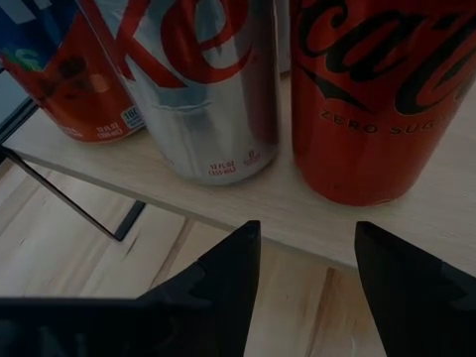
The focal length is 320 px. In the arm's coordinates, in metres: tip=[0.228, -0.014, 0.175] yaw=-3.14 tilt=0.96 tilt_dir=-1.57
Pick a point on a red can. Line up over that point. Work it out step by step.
Red can: at (390, 55)
Going straight down, the gripper lands at: (294, 336)
Offset right in the picture ≈ 0.018 m
Offset up in the picture ≈ 0.024 m
Picture right, in the arm's axes = (cos(yaw), sin(yaw)) = (cos(-3.14), sin(-3.14)) = (-1.000, -0.002)
Picture up, in the arm's axes = (-sin(yaw), cos(yaw)) = (0.002, -1.000)
Move = offset right * picture right + offset up * picture up = 0.018 * (-1.000, -0.002) + 0.024 * (0.002, -1.000) = (-0.018, -0.024) m
New position = tip + move = (0.228, -0.014) + (-0.018, -0.024) = (0.210, -0.038) m
Length of the move = sqrt((-0.018)^2 + (-0.024)^2) = 0.030 m
Lined up to begin with (within 0.02 m)? 0.030 >= 0.02, so no
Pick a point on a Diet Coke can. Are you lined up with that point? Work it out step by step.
Diet Coke can: at (189, 48)
Going straight down, the gripper lands at: (294, 336)
Offset right in the picture ≈ -0.038 m
Offset up in the picture ≈ 0.043 m
Picture right, in the arm's axes = (cos(yaw), sin(yaw)) = (cos(-3.14), sin(-3.14)) = (-1.000, -0.002)
Picture up, in the arm's axes = (-sin(yaw), cos(yaw)) = (0.002, -1.000)
Move = offset right * picture right + offset up * picture up = -0.038 * (-1.000, -0.002) + 0.043 * (0.002, -1.000) = (0.038, -0.043) m
New position = tip + move = (0.228, -0.014) + (0.038, -0.043) = (0.266, -0.057) m
Length of the move = sqrt(0.038^2 + (-0.043)^2) = 0.057 m
Lined up (within 0.02 m)? 0.057 >= 0.02, so no
